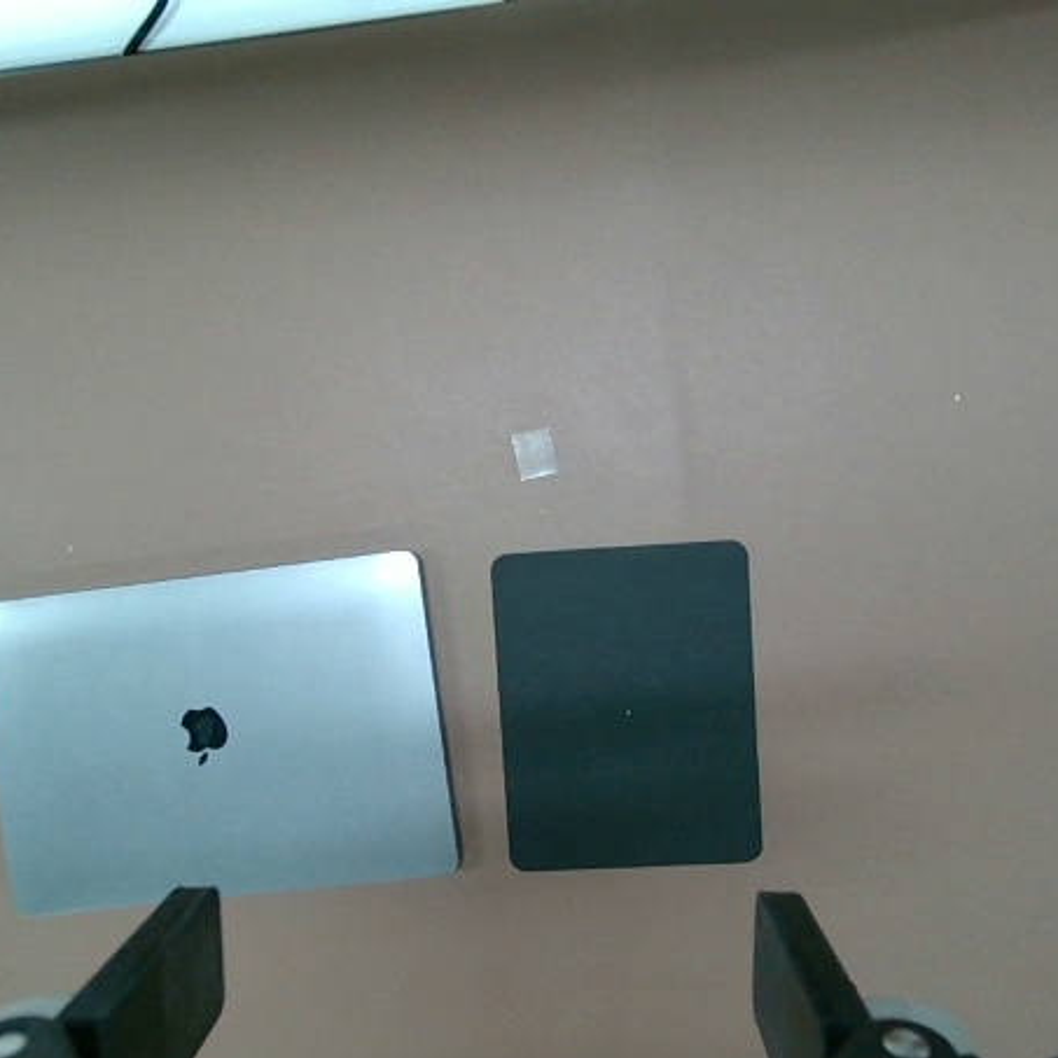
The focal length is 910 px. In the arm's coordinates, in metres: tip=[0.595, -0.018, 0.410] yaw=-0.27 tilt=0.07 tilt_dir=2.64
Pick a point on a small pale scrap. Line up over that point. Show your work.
Small pale scrap: at (531, 444)
Going straight down, the gripper lands at: (579, 621)
Error right in the picture ~ -0.028 m
Error up in the picture ~ 0.113 m
Picture right, in the arm's axes = (cos(yaw), sin(yaw)) = (cos(-0.27), sin(-0.27)) = (0.964, -0.267)
Picture up, in the arm's axes = (-sin(yaw), cos(yaw)) = (0.267, 0.964)
Move = error right * picture right + error up * picture up = -0.028 * (0.964, -0.267) + 0.113 * (0.267, 0.964) = (0.003, 0.116) m
New position = tip + move = (0.595, -0.018) + (0.003, 0.116) = (0.598, 0.098) m
Distance to move = sqrt(0.003**2 + 0.116**2) = 0.116 m
Lined up before the move (within 0.02 m)? 0.116 >= 0.02, so no
